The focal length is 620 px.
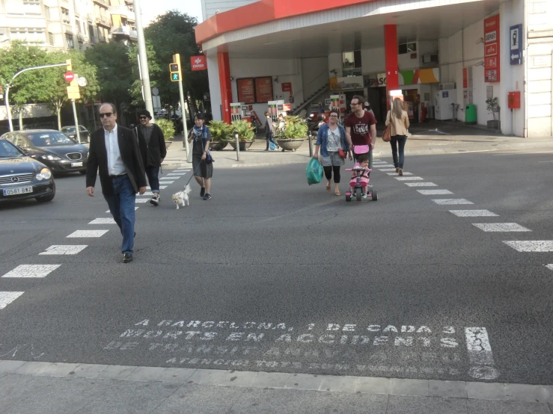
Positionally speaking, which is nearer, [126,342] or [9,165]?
[126,342]

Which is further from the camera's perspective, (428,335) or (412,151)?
(412,151)

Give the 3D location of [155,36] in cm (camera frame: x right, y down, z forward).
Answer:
(-929, -1310, 4772)

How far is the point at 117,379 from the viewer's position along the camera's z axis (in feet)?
14.5

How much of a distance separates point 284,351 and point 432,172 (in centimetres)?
1037

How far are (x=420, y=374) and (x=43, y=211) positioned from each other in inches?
384

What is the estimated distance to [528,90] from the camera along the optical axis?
70.7 feet

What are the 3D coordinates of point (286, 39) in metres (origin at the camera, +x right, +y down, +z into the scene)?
(0.46, -7.89, 29.38)

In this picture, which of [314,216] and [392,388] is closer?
[392,388]

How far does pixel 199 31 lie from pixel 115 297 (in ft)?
89.0

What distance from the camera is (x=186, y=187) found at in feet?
38.9

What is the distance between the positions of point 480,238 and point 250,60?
3296 centimetres

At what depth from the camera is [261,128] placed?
39906mm

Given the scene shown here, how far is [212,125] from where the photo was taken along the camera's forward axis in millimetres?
25719

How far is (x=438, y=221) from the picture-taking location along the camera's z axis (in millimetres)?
9016

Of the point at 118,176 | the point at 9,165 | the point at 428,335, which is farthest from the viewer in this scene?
the point at 9,165

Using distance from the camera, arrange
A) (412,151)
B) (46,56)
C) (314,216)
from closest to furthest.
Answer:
(314,216), (412,151), (46,56)

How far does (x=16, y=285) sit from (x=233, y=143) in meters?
18.2

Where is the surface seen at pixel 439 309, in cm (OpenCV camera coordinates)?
(141, 89, 539)

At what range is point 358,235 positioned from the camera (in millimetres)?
8438

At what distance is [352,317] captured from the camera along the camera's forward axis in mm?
5348

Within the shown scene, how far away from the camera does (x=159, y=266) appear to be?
24.7ft

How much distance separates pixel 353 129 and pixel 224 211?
2.71 m
